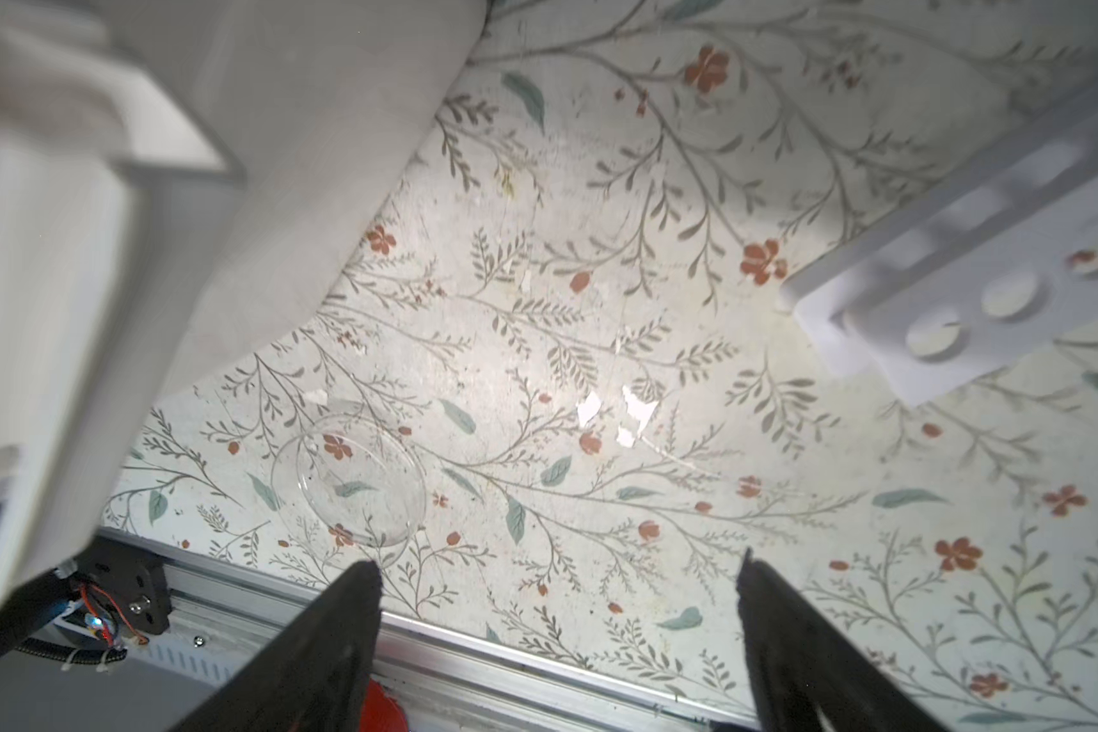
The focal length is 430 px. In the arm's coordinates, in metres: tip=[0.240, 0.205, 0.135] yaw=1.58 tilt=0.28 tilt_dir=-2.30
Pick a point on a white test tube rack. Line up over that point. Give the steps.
White test tube rack: pixel (1004, 276)
Spot straight below the gripper: (607, 374)
Error right in the image: about 0.121 m
Error up in the image: about 0.056 m
Image right, in the arm's axes = (cos(yaw), sin(yaw)) = (cos(1.58), sin(1.58)) = (-0.009, 1.000)
Image up, in the arm's axes = (-sin(yaw), cos(yaw)) = (-1.000, -0.009)
Move = error right * image right + error up * image up = 0.121 * (-0.009, 1.000) + 0.056 * (-1.000, -0.009) = (-0.057, 0.120) m
New position = tip + move = (0.240, 0.205) + (-0.057, 0.120) = (0.183, 0.325) m
Distance to move = sqrt((-0.057)^2 + 0.120^2) = 0.133 m
Lined up to begin with (within 0.02 m)? 0.133 >= 0.02, so no
